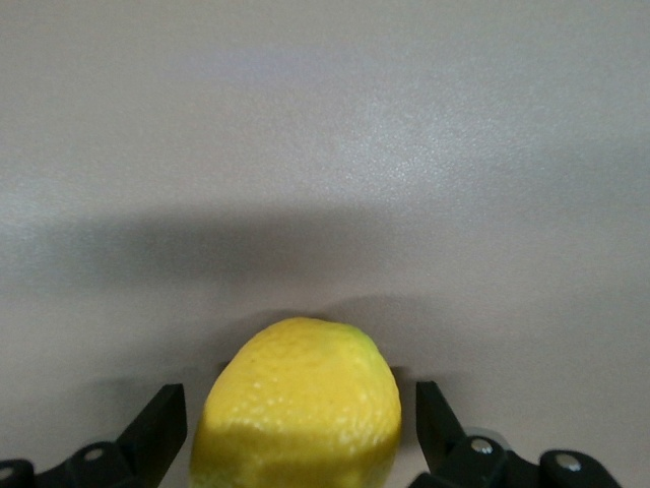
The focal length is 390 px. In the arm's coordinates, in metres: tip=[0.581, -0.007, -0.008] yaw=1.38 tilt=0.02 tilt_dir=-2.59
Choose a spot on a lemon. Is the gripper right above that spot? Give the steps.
Lemon: pixel (296, 407)
Spot straight below the gripper: (301, 388)
Gap right in the picture ≈ 0.002 m
Gap up in the picture ≈ 0.020 m, after correcting for the viewing angle (in raw pixels, the point is below the landing spot)
Picture right, in the arm's axes = (cos(yaw), sin(yaw)) = (cos(1.38), sin(1.38)) = (0.190, 0.982)
Picture up, in the arm's axes = (-sin(yaw), cos(yaw)) = (-0.982, 0.190)
Move = gap right * picture right + gap up * picture up = 0.002 * (0.190, 0.982) + 0.020 * (-0.982, 0.190) = (-0.019, 0.006) m
Target = tip + move = (0.581, -0.007) + (-0.019, 0.006) = (0.562, -0.001) m
Length of the move = sqrt((-0.019)^2 + 0.006^2) = 0.01992 m
Lined up (within 0.02 m)? 0.01992 < 0.02, so yes
